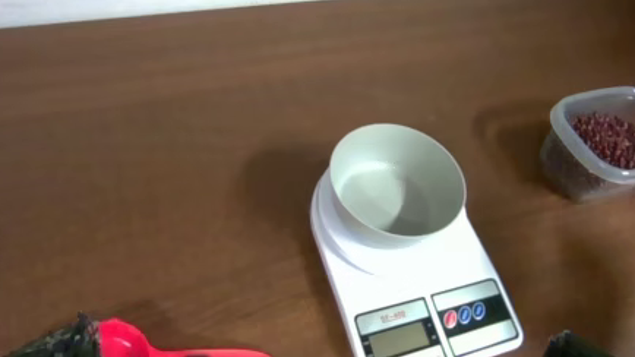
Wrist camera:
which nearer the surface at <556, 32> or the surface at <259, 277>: the surface at <259, 277>
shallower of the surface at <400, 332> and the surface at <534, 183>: the surface at <400, 332>
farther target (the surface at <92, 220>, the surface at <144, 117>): the surface at <144, 117>
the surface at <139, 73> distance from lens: 21.5 in
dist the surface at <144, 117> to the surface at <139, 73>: 2.7 in
